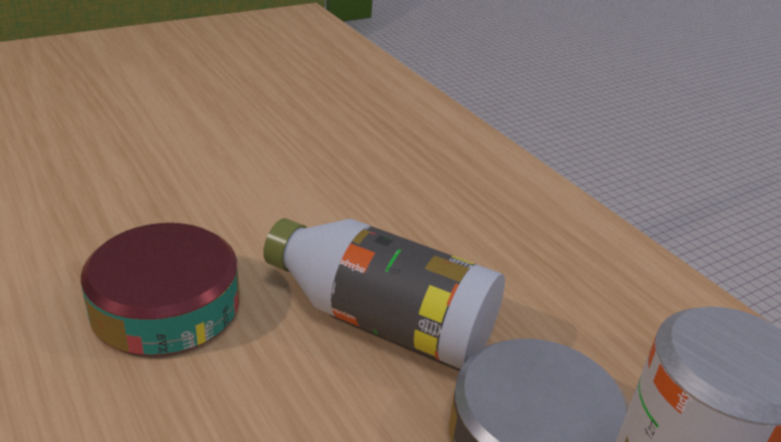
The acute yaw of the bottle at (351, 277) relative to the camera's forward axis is 65°.
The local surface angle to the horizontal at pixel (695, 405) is 89°.
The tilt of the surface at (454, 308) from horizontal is 45°.
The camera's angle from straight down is 55°.
